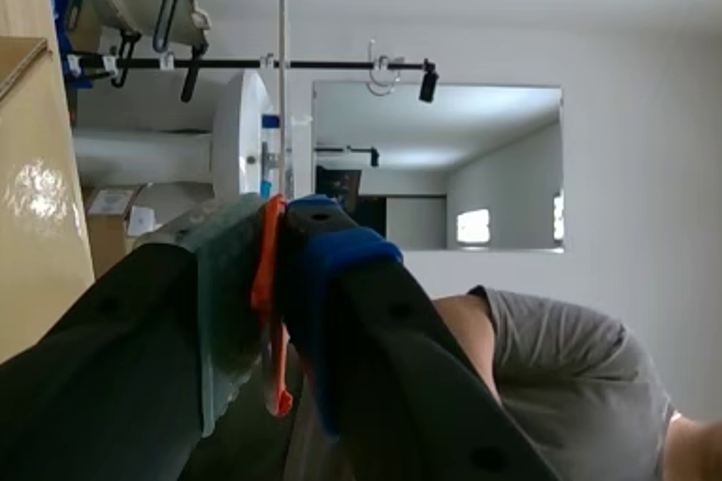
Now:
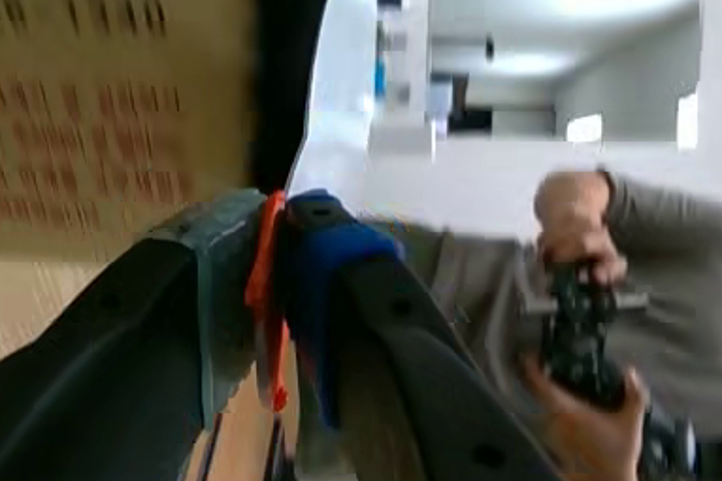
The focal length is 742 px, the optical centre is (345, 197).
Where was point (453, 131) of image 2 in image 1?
hidden
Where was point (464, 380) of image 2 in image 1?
on the gripper
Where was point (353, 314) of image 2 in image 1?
on the gripper
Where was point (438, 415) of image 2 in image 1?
on the gripper
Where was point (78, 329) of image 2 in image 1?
on the gripper
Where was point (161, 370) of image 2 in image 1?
on the gripper
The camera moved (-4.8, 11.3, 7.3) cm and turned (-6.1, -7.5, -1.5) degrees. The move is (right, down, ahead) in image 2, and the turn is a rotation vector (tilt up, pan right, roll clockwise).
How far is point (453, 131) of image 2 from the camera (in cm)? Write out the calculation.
In image 1: hidden, so can't triangulate
Depth by eye ≈ 250.8 cm
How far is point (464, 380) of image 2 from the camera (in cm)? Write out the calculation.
In image 1: it moves with the camera, so can't triangulate
Depth by eye ≈ 7.5 cm
